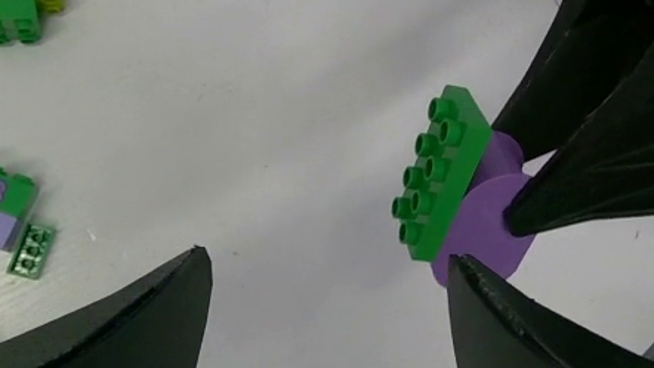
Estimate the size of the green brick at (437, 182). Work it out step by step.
True span ≈ 6.5 cm
Endpoints: (410, 255), (471, 95)
Apparent span = √((471 − 410)² + (255 − 95)²) = 171 px
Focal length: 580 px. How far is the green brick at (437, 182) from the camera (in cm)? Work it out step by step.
Distance = focal length × true span / apparent span = 580 × 6.5 / 171 = 22.0 cm
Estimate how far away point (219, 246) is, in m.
0.39
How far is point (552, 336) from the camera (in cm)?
9.2
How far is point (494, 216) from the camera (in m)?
0.22
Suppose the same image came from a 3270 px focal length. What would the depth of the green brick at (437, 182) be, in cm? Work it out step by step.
Distance = focal length × true span / apparent span = 3270 × 6.5 / 171 = 124.3 cm
